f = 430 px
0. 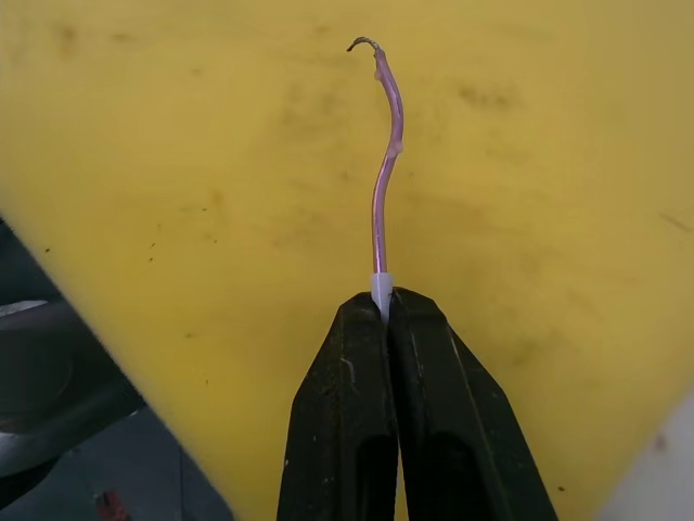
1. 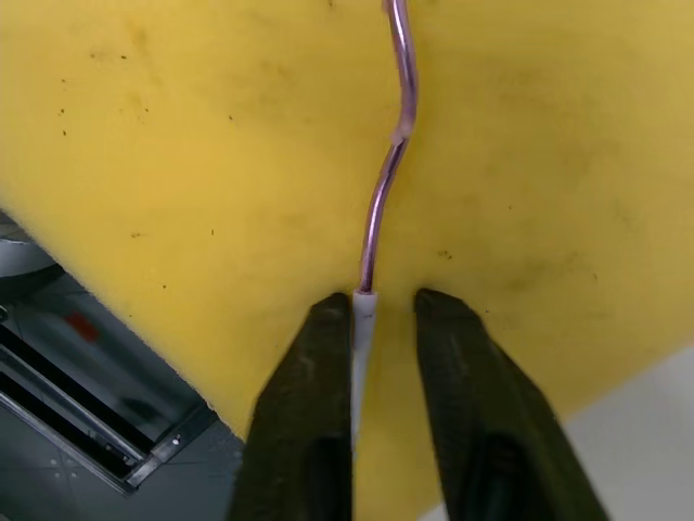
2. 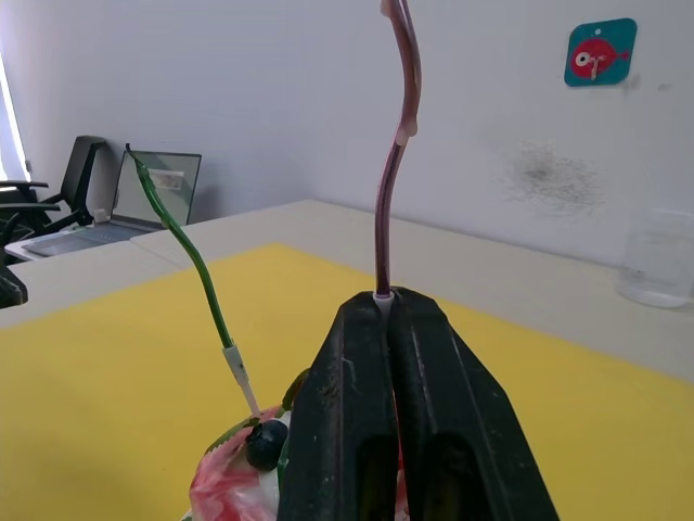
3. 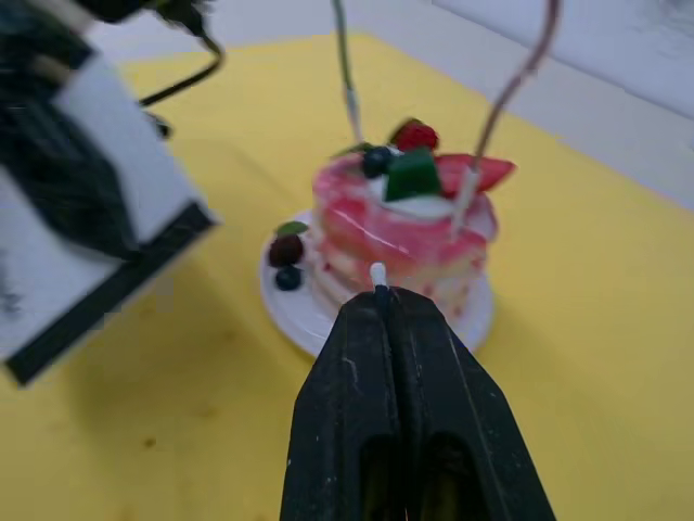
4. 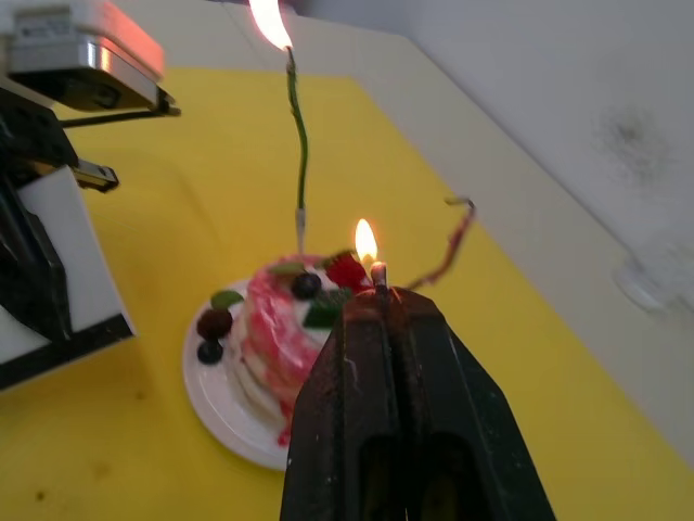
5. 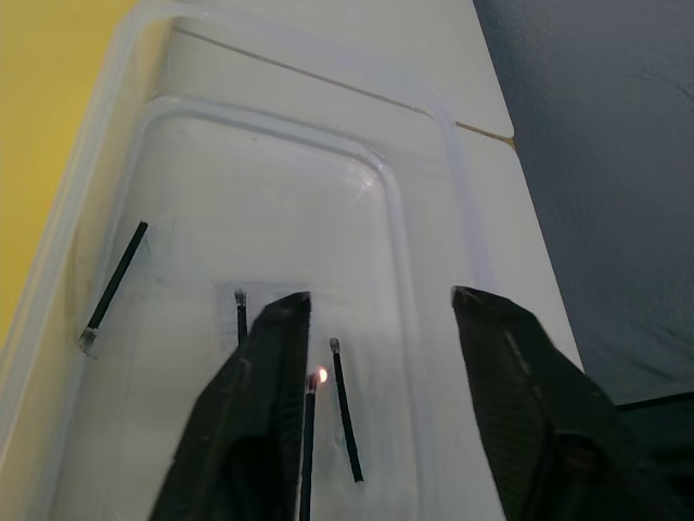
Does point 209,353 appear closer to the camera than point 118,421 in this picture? No
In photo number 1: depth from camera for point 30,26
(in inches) 3.4 in
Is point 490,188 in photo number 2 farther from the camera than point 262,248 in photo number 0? Yes
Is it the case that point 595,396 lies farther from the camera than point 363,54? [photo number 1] Yes
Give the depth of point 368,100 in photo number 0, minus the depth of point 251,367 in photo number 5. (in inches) 2.9 in
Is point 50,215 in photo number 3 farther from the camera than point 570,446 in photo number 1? Yes
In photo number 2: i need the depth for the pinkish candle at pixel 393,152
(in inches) 3.6 in
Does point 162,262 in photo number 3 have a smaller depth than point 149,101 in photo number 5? Yes
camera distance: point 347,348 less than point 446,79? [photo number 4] Yes
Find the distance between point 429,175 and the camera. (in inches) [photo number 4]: 19.5 in
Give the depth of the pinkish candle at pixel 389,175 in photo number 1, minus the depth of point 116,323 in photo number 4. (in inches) -2.9 in
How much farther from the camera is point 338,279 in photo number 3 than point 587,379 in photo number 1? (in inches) 3.2 in
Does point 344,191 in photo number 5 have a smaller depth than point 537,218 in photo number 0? No
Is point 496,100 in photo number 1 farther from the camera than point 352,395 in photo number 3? Yes
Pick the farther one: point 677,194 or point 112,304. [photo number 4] Point 677,194
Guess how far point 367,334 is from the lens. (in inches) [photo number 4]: 2.9 in
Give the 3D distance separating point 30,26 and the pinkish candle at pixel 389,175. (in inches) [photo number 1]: 3.2 in
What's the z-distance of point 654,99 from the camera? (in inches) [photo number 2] 20.2 in
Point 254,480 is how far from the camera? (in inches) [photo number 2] 4.8 in
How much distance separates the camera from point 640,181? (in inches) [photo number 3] 15.7 in
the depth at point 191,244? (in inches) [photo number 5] 6.8 in
